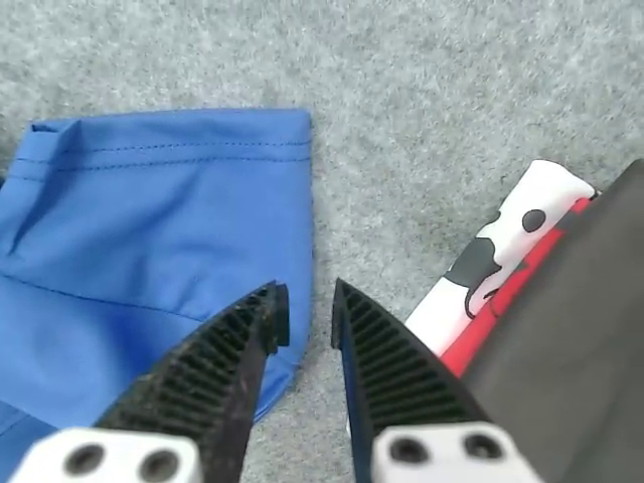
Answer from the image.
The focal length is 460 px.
[request] quick q: the spot at (366, 188) farther from cam than the spot at (583, 235)? Format: JSON
[reply] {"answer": true}
[request] Quick one: depth of the spot at (289, 257), in centimeters? Format: JSON
[reply] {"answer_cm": 18.9}
[request] Not the pixel distance, the real one: how far is the spot at (629, 50) from the spot at (583, 235), in centimeters? Format: JSON
[reply] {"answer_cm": 7.5}
[request] depth from camera for the spot at (629, 50)
Report lengths in centimeters. Format: JSON
[reply] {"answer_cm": 17.1}
